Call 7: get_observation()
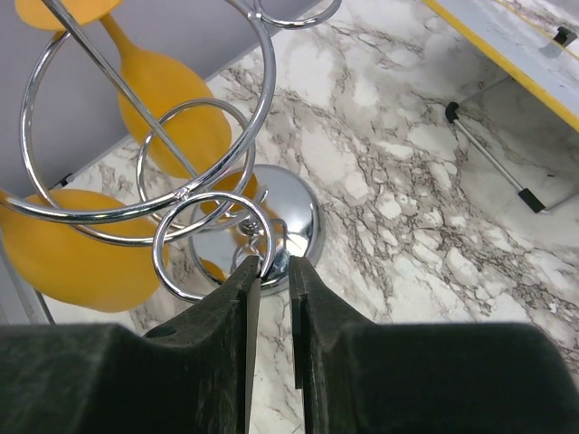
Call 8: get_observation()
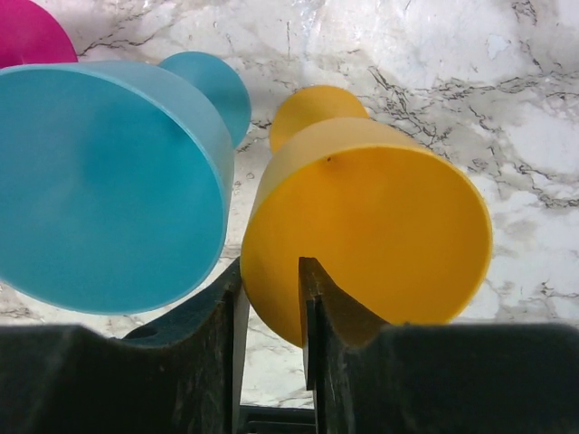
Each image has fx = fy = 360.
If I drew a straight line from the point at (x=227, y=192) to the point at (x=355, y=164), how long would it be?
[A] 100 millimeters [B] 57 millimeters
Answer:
A
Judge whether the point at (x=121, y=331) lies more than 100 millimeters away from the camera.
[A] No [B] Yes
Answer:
B
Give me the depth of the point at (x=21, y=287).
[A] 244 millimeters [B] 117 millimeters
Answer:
B
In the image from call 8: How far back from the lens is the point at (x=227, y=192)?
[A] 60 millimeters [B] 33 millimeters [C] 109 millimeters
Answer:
C
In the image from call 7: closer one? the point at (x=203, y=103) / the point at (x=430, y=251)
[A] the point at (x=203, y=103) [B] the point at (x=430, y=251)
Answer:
A
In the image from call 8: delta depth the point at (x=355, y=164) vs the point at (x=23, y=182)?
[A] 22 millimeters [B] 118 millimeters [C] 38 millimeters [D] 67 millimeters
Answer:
D
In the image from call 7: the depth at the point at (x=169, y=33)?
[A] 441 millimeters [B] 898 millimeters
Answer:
A
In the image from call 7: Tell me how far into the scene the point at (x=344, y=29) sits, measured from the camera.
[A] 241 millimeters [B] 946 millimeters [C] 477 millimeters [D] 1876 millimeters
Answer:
C
